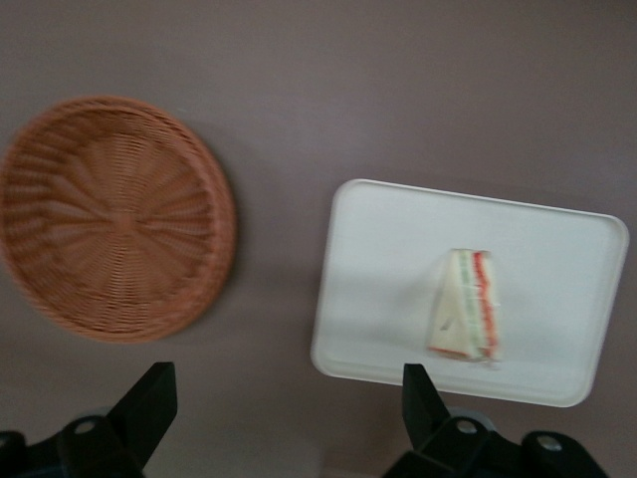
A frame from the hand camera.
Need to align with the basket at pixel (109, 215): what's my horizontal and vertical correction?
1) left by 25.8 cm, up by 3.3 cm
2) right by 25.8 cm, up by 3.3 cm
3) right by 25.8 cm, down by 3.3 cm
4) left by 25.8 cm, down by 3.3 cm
1) left by 25.8 cm, up by 3.3 cm
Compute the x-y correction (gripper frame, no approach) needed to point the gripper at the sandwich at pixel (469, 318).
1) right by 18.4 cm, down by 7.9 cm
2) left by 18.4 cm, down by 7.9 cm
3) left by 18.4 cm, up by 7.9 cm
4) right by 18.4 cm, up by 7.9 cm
1) right by 18.4 cm, down by 7.9 cm
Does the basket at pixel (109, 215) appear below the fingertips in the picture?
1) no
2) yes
1) no
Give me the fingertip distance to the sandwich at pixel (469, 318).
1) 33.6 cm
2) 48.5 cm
1) 33.6 cm
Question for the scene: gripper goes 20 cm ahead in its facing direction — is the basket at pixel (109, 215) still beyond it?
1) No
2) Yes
2) Yes
